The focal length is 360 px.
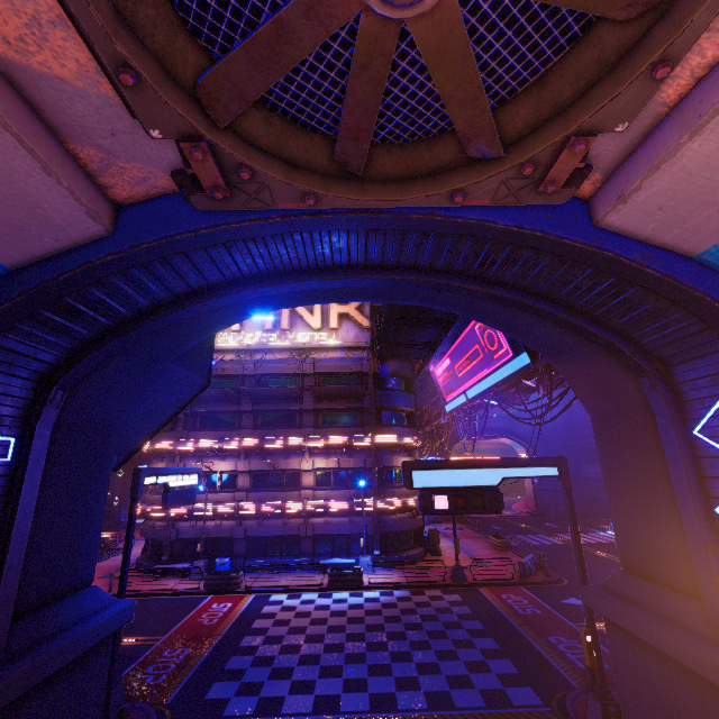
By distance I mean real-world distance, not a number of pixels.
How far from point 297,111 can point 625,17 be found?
3.48 meters

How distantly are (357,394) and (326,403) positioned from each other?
2.76m

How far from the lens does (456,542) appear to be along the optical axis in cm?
2319

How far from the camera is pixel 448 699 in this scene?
11.6 metres

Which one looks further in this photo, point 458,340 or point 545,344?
point 458,340

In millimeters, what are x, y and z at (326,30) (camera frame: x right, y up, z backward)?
(-303, 3006, -3289)

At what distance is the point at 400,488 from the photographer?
28047 mm

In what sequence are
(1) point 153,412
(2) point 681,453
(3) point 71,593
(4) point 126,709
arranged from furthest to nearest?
(1) point 153,412 > (4) point 126,709 > (3) point 71,593 > (2) point 681,453

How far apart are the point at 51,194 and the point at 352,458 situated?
84.2 feet

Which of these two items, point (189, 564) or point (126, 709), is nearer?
point (126, 709)

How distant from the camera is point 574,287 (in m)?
7.22

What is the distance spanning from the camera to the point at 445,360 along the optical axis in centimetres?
2442

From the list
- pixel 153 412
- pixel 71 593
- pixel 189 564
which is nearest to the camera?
pixel 71 593

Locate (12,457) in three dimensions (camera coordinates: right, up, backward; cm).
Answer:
(-659, -187, -683)

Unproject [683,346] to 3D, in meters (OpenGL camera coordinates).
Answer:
(6.14, 0.24, -6.81)

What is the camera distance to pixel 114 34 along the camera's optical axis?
3.15m

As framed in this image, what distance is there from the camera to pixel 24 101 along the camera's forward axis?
422 centimetres

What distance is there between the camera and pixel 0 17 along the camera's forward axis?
3.57 metres

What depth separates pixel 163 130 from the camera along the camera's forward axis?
3957 millimetres

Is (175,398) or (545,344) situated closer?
(545,344)

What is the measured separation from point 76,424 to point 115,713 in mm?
9554

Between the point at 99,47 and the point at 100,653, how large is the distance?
11.7m

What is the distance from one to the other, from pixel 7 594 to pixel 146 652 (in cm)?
1229
